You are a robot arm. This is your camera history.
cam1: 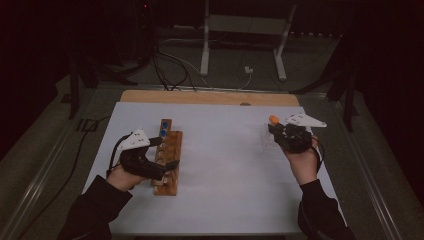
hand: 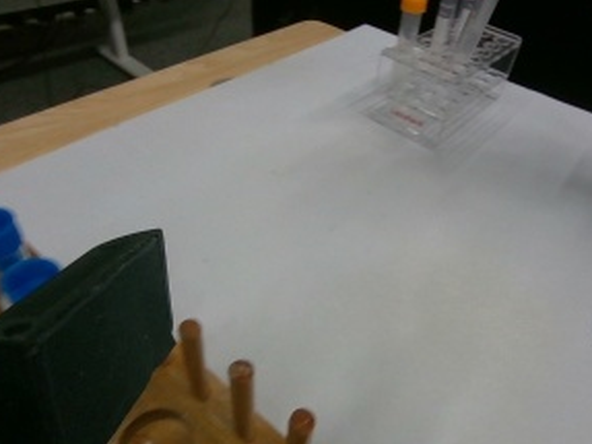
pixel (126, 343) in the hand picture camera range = 7.7 cm
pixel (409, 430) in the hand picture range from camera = 23.3 cm
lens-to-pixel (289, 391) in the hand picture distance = 24.8 cm
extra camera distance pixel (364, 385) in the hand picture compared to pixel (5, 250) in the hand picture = 8.9 cm
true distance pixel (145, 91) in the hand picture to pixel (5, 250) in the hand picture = 38.7 cm
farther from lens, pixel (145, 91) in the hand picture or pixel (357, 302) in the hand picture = Pixel (145, 91) in the hand picture
